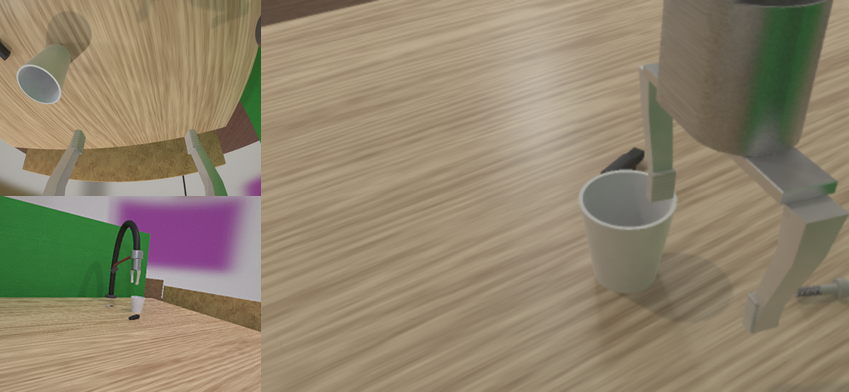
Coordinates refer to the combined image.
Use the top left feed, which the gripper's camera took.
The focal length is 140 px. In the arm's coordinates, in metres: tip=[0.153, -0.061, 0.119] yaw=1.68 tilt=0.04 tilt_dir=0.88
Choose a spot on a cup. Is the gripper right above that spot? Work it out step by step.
Cup: pixel (40, 79)
Going straight down, the gripper lands at: (132, 57)
Error right in the image ~ -0.151 m
Error up in the image ~ -0.003 m
Image right, in the arm's axes = (cos(yaw), sin(yaw)) = (cos(1.68), sin(1.68)) = (-0.109, 0.994)
Image up, in the arm's axes = (-sin(yaw), cos(yaw)) = (-0.994, -0.109)
Move = error right * image right + error up * image up = -0.151 * (-0.109, 0.994) + (-0.003) * (-0.994, -0.109) = (0.019, -0.150) m
Goal = tip + move = (0.153, -0.061) + (0.019, -0.150) = (0.172, -0.211) m
Length of the move = sqrt(0.019**2 + (-0.150)**2) = 0.151 m
Lined up (within 0.02 m)? 0.151 >= 0.02, so no
